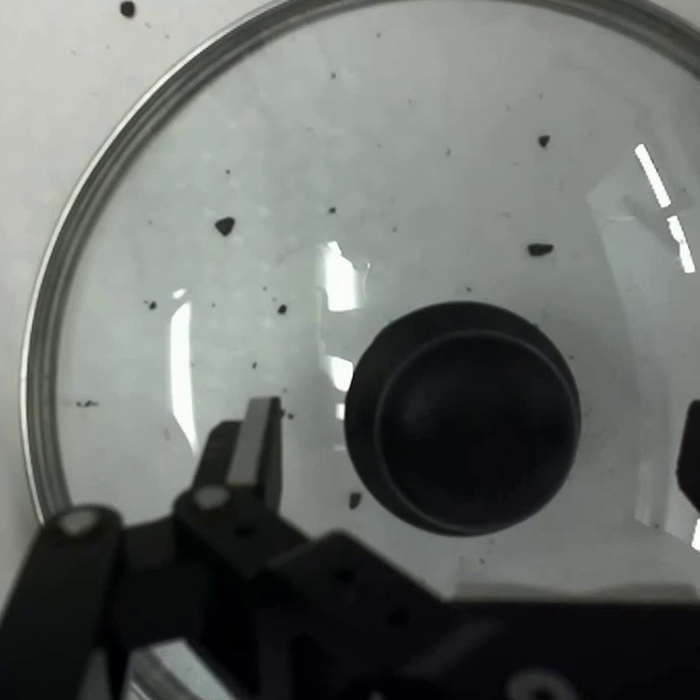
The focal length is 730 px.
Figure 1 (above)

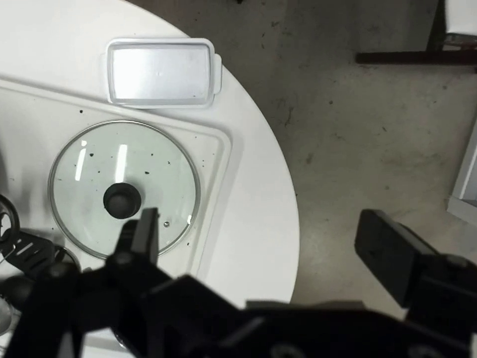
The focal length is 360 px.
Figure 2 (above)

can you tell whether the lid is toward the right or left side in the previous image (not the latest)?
right
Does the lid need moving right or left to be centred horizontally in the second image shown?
right
